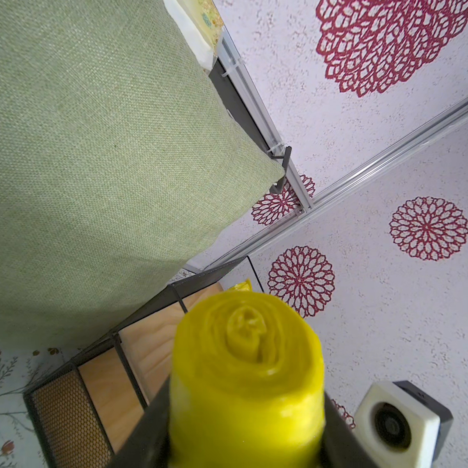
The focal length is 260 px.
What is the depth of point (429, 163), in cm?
74.1
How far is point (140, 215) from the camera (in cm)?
26.0
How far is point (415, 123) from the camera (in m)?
0.721
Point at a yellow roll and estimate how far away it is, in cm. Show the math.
Position in the image: (247, 364)
Edges: (170, 379), (323, 379)
Size in pixels = 323 - 170 = 153 px
Physical size ≈ 3.7 cm
Distance = focal length * physical size / size in pixels = 260 * 3.7 / 153 = 6.3 cm
